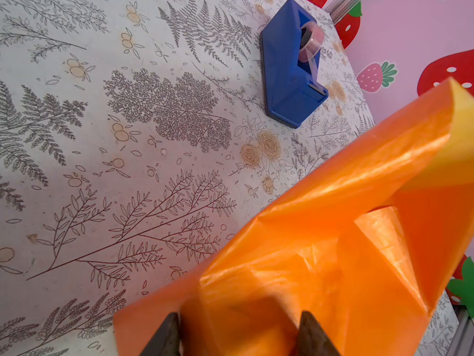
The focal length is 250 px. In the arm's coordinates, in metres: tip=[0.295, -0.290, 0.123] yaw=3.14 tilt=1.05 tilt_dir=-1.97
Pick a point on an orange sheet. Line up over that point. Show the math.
Orange sheet: at (382, 238)
Where the gripper would land: (237, 327)
Offset right in the image ≈ 0.068 m
Offset up in the image ≈ 0.035 m
Image right, in the arm's axes = (cos(yaw), sin(yaw)) = (cos(3.14), sin(3.14)) = (-1.000, 0.002)
Image up, in the arm's axes = (-sin(yaw), cos(yaw)) = (-0.002, -1.000)
Move = offset right · image right + offset up · image up = 0.068 · (-1.000, 0.002) + 0.035 · (-0.002, -1.000) = (-0.068, -0.035) m
New position = tip + move = (0.295, -0.290) + (-0.068, -0.035) = (0.227, -0.325) m
Length of the move = √((-0.068)² + (-0.035)²) = 0.076 m
Lined up to begin with (within 0.02 m)? 0.076 ≥ 0.02, so no
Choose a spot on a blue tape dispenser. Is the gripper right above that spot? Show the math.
Blue tape dispenser: at (291, 37)
Where the gripper would land: (237, 327)
Offset right in the image ≈ 0.126 m
Offset up in the image ≈ 0.313 m
Image right, in the arm's axes = (cos(yaw), sin(yaw)) = (cos(3.14), sin(3.14)) = (-1.000, 0.002)
Image up, in the arm's axes = (-sin(yaw), cos(yaw)) = (-0.002, -1.000)
Move = offset right · image right + offset up · image up = 0.126 · (-1.000, 0.002) + 0.313 · (-0.002, -1.000) = (-0.127, -0.313) m
New position = tip + move = (0.295, -0.290) + (-0.127, -0.313) = (0.168, -0.603) m
Length of the move = √((-0.127)² + (-0.313)²) = 0.338 m
Lined up (within 0.02 m)? 0.338 ≥ 0.02, so no
